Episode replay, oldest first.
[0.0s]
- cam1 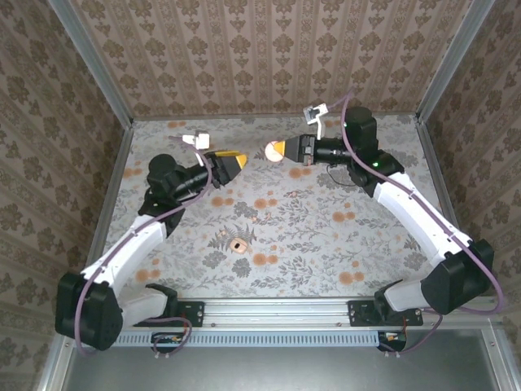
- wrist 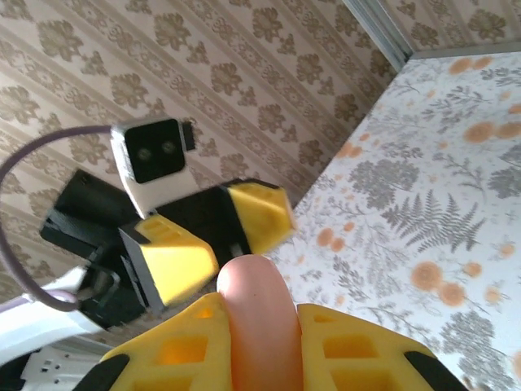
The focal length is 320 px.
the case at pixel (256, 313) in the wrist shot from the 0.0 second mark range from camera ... 0.077 m.
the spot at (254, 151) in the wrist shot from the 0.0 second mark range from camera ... 0.750 m.
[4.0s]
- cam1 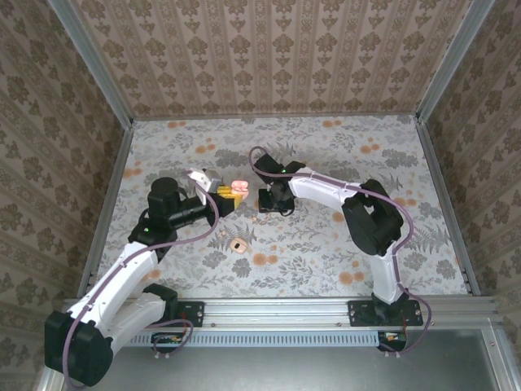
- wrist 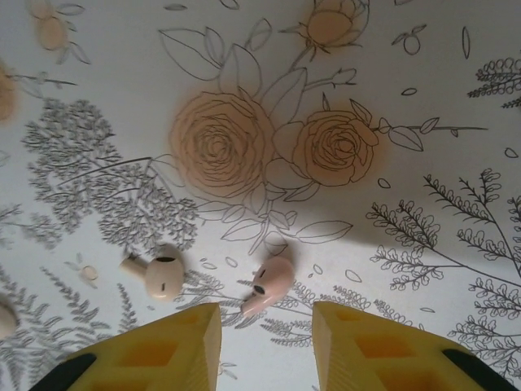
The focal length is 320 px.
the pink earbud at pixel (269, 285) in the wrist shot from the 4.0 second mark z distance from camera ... 0.117 m.
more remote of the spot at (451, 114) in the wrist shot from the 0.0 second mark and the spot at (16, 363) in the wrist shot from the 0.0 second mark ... The spot at (451, 114) in the wrist shot from the 0.0 second mark.
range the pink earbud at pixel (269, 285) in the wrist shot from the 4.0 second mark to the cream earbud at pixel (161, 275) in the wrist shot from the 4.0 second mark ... 0.044 m.
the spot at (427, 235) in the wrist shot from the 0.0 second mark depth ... 0.458 m.
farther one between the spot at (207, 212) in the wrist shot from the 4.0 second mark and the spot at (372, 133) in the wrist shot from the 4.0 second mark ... The spot at (207, 212) in the wrist shot from the 4.0 second mark.
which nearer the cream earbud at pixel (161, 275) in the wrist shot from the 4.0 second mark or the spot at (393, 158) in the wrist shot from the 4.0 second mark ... The spot at (393, 158) in the wrist shot from the 4.0 second mark.
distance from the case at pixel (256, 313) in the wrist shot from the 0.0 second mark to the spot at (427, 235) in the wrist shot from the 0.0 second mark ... 0.451 m.
